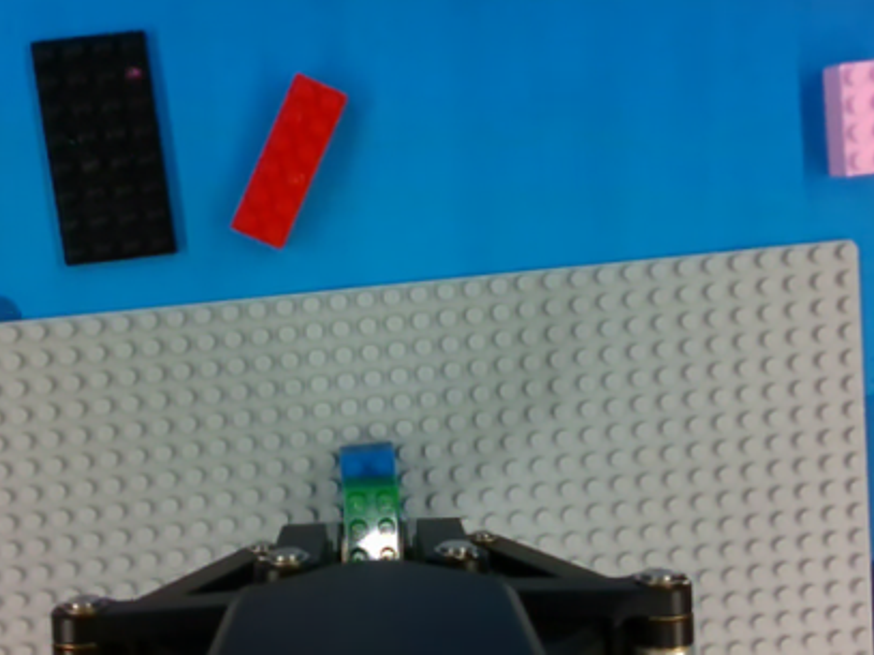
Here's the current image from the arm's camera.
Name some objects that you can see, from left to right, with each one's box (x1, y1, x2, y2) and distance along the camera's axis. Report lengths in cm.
red lego brick: [232, 73, 346, 249], 27.2 cm
blue lego brick: [339, 442, 397, 481], 28.1 cm

